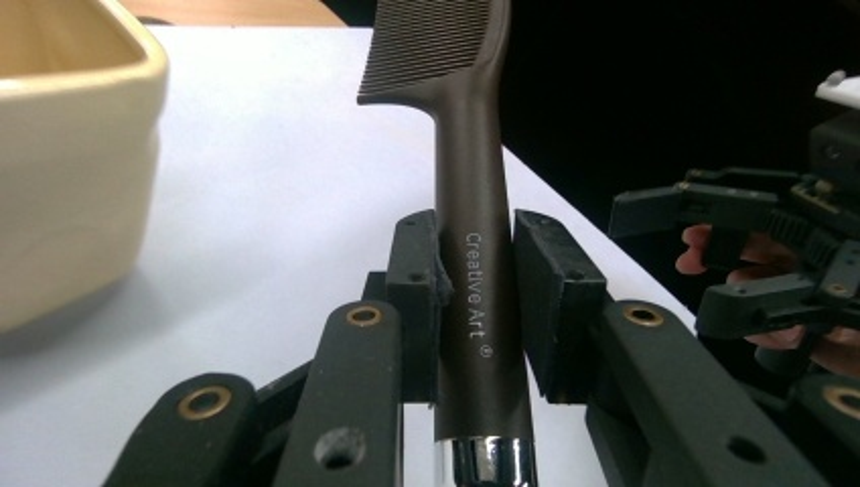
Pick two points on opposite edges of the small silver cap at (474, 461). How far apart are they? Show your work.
True size ≈ 1.8 cm
Opposite edges: (437, 461), (534, 461)
Size in the image = 534 − 437 = 97 px
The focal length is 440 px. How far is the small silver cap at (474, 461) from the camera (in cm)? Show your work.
Depth = focal length × true size ÷ size in the image = 440 × 1.8 ÷ 97 = 8.2 cm
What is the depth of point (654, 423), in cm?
5.4
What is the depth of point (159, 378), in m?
0.182
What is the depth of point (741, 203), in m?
0.234
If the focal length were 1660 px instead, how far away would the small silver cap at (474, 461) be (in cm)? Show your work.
Depth = focal length × true size ÷ size in the image = 1660 × 1.8 ÷ 97 = 30.8 cm
